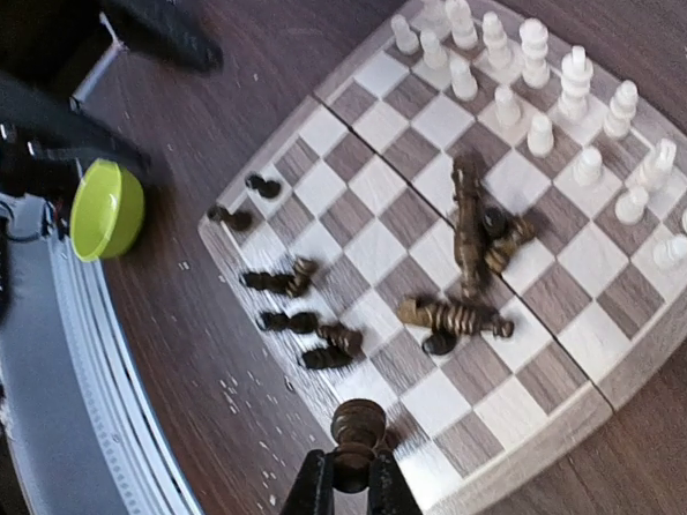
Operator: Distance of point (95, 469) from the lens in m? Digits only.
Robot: 0.377
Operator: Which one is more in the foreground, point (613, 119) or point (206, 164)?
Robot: point (613, 119)
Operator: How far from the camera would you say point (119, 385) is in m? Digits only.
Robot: 0.371
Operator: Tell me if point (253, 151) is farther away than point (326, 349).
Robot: Yes.
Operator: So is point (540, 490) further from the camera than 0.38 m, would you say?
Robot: No.
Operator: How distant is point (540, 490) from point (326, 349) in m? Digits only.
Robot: 0.160
